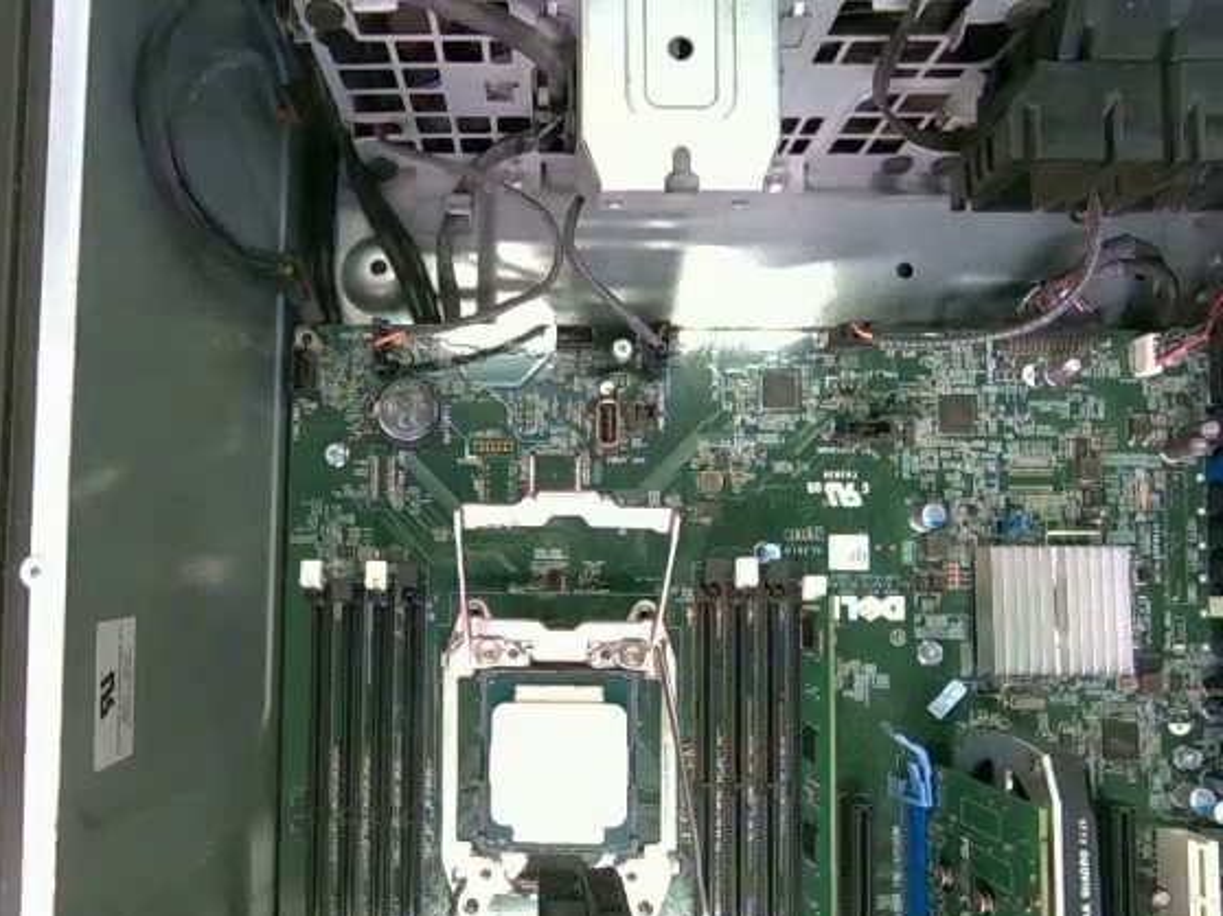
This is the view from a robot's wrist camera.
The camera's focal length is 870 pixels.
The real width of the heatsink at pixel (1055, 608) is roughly 4.6 cm.
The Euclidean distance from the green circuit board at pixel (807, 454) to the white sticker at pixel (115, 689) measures 21.5 cm.
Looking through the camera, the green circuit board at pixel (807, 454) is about 28.4 cm away.
